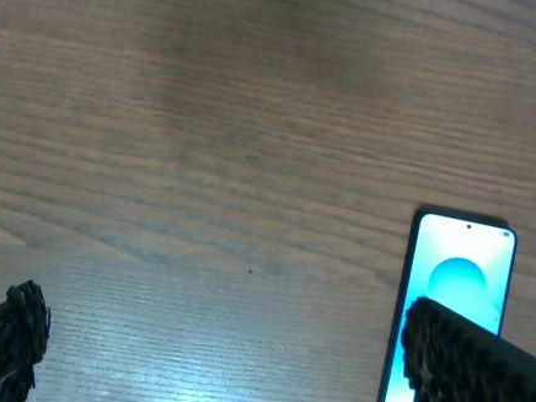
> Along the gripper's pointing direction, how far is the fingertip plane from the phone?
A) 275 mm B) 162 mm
B
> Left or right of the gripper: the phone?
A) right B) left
A
